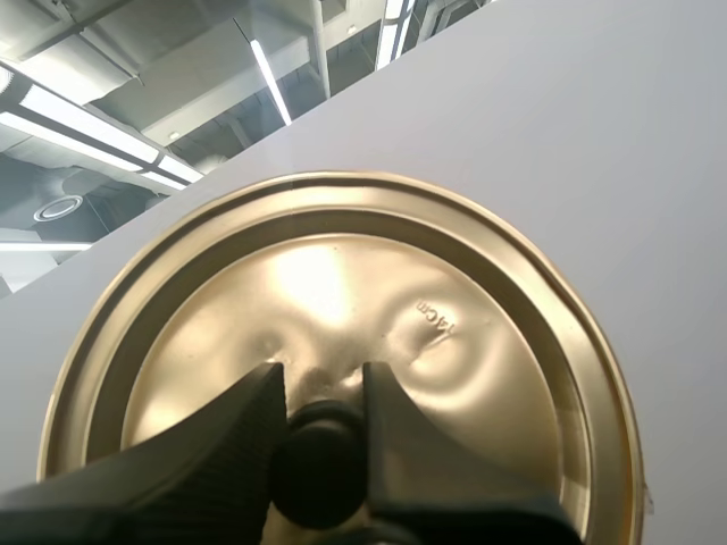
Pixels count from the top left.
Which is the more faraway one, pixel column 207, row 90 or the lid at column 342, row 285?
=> Pixel column 207, row 90.
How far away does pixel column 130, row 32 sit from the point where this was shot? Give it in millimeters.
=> About 1813 millimetres.
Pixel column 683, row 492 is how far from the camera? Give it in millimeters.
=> About 265 millimetres.
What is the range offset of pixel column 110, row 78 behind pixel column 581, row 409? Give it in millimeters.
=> About 1843 millimetres.
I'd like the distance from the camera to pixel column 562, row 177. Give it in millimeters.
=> About 332 millimetres.
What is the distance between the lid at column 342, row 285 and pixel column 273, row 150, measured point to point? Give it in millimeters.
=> About 258 millimetres.
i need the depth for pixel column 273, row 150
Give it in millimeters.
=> About 361 millimetres.
